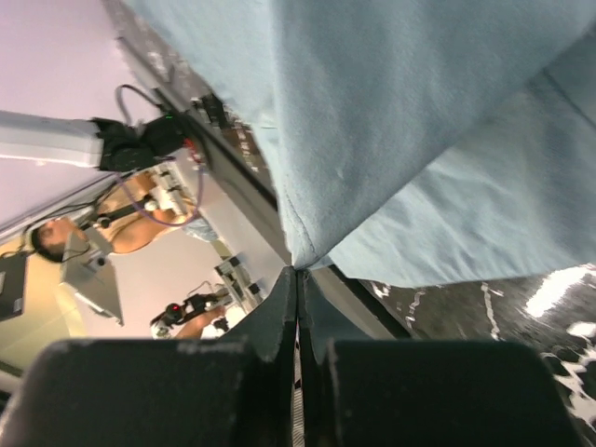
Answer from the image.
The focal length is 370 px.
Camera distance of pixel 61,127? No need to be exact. Around 50 cm.
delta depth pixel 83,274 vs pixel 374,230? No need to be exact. Around 73 cm.
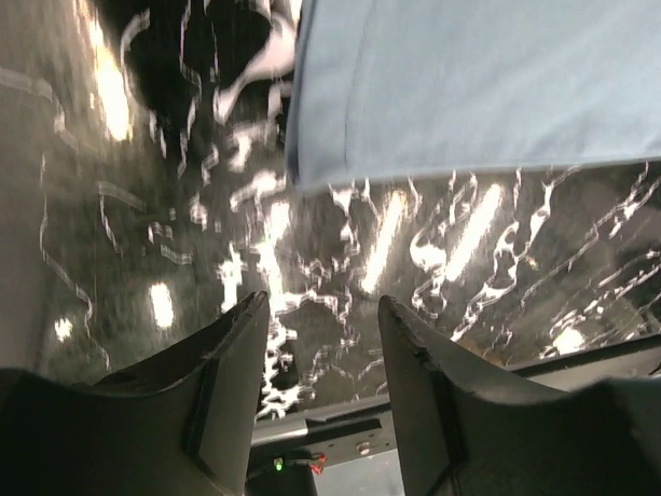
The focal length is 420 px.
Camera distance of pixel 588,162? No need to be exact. Around 19 cm.
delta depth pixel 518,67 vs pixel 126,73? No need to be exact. Around 3 cm.
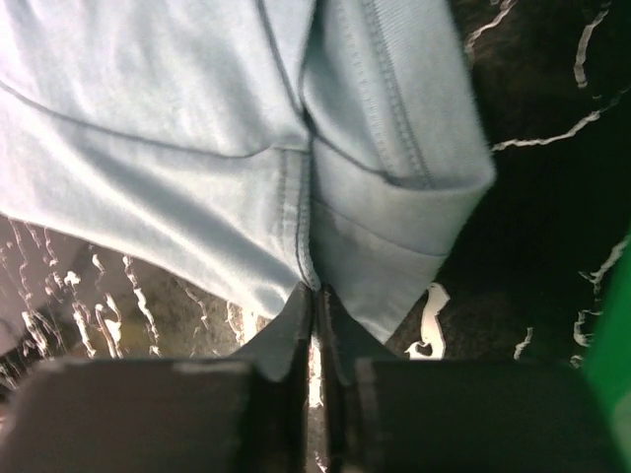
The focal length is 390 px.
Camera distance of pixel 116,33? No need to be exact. Around 15 cm.
